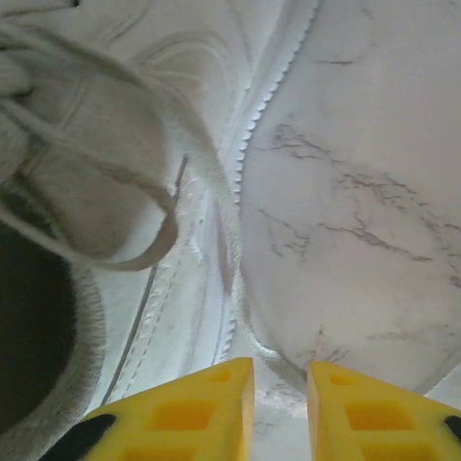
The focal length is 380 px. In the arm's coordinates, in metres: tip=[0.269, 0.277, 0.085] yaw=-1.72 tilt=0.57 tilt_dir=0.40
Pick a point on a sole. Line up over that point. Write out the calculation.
Sole: at (218, 322)
Going straight down, the gripper lands at: (336, 326)
Error right in the image ≈ -0.048 m
Error up in the image ≈ 0.002 m
Image right, in the arm's axes = (cos(yaw), sin(yaw)) = (cos(-1.72), sin(-1.72)) = (-0.149, -0.989)
Image up, in the arm's axes = (-sin(yaw), cos(yaw)) = (0.989, -0.149)
Move = error right · image right + error up · image up = -0.048 · (-0.149, -0.989) + 0.002 · (0.989, -0.149) = (0.009, 0.047) m
New position = tip + move = (0.269, 0.277) + (0.009, 0.047) = (0.278, 0.324) m
Distance to move = √(0.009² + 0.047²) = 0.048 m
Already lined up (within 0.02 m)? 0.048 ≥ 0.02, so no
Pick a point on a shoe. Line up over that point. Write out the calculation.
Shoe: at (116, 108)
Going straight down, the gripper lands at: (336, 326)
Error right in the image ≈ -0.037 m
Error up in the image ≈ 0.067 m
Image right, in the arm's axes = (cos(yaw), sin(yaw)) = (cos(-1.72), sin(-1.72)) = (-0.149, -0.989)
Image up, in the arm's axes = (-sin(yaw), cos(yaw)) = (0.989, -0.149)
Move = error right · image right + error up · image up = -0.037 · (-0.149, -0.989) + 0.067 · (0.989, -0.149) = (0.072, 0.027) m
New position = tip + move = (0.269, 0.277) + (0.072, 0.027) = (0.341, 0.304) m
Distance to move = √(0.072² + 0.027²) = 0.077 m
Already lined up (within 0.02 m)? 0.077 ≥ 0.02, so no
